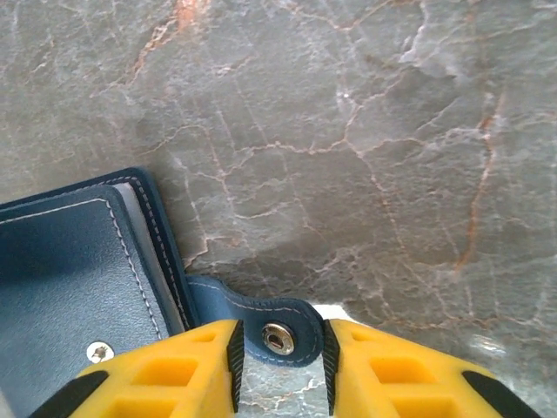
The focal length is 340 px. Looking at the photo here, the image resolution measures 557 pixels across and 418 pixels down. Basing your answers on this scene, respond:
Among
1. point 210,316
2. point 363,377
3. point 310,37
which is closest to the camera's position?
point 363,377

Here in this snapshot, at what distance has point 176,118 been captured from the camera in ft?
0.355

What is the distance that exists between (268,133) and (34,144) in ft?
0.352

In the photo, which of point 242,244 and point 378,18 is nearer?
point 378,18

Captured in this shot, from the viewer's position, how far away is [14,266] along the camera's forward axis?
10.6 centimetres

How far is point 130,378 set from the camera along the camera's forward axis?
0.201 ft

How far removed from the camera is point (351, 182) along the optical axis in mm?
91

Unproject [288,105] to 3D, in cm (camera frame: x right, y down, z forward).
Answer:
(0.2, -2.7, 9.3)

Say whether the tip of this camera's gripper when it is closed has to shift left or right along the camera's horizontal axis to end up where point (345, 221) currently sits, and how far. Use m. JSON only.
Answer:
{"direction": "right", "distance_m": 0.017}

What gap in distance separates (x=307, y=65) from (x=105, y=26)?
7.2 centimetres

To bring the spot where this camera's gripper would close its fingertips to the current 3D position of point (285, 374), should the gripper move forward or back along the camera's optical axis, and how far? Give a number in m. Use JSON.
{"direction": "forward", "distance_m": 0.023}

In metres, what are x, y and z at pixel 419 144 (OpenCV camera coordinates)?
(0.033, -0.015, 0.082)

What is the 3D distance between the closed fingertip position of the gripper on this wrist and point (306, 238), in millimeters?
28

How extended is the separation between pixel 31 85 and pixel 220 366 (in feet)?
0.435

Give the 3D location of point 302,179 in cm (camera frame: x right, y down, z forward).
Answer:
(0.6, -0.7, 9.6)

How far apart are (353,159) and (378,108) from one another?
0.014 metres

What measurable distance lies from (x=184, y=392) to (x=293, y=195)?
0.189 ft

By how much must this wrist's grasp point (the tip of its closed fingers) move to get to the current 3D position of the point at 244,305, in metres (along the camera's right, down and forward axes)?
(-0.011, -0.007, 0.003)

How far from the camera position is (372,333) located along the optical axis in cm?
7.9

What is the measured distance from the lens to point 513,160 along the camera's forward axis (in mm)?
75

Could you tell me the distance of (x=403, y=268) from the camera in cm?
9.1

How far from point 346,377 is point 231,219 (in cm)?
6.0

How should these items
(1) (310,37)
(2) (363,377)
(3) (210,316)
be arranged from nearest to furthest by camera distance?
1. (2) (363,377)
2. (1) (310,37)
3. (3) (210,316)

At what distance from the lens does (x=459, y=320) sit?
0.089 meters

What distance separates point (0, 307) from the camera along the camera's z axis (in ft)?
0.367

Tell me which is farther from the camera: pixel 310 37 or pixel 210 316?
pixel 210 316

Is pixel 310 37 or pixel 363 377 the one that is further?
pixel 310 37
